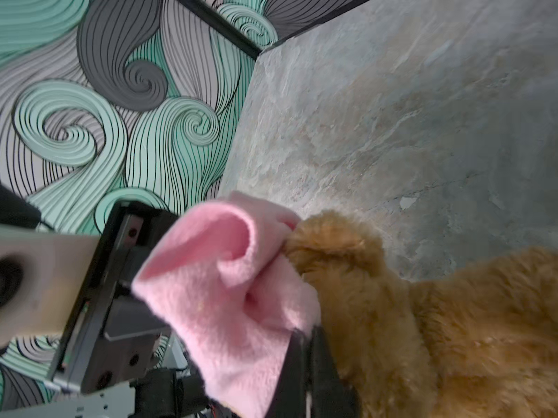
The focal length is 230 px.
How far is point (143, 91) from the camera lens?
623 mm

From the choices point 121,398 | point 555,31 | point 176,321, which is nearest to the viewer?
point 176,321

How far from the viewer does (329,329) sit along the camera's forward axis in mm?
100

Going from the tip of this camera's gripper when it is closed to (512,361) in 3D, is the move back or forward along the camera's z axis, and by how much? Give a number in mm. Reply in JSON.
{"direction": "forward", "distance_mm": 25}

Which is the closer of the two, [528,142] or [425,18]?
[528,142]

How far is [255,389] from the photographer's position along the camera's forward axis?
0.091 m

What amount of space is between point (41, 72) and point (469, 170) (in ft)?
2.512

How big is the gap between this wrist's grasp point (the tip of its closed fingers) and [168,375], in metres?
0.476

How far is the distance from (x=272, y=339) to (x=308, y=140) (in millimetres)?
389

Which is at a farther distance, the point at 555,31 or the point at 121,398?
the point at 121,398

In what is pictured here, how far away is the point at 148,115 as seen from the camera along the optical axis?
0.639m

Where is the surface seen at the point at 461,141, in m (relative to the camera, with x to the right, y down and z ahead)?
(0.198, -0.068, 0.232)

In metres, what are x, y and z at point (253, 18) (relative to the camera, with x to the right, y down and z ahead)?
(-0.061, -0.463, 0.614)

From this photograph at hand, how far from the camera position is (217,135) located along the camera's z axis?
0.737m

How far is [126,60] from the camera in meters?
0.594

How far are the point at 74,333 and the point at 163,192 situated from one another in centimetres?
59.6

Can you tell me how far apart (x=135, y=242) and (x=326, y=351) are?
0.464 feet

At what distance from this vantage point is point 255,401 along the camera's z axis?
0.300ft

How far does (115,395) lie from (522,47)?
673mm

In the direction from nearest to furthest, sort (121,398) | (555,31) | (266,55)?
(555,31) < (121,398) < (266,55)

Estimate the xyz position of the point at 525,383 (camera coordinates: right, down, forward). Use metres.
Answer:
(0.139, 0.093, 0.117)

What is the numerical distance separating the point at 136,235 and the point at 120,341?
0.189ft

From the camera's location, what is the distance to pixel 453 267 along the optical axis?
0.711 feet

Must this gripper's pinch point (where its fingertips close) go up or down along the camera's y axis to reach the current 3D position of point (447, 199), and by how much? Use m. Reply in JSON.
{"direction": "up", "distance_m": 0.059}

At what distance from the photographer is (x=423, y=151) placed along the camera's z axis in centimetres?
26.3

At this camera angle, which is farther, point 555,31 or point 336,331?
point 555,31

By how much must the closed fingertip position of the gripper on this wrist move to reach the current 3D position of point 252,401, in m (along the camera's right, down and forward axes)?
(-0.021, 0.019, -0.002)
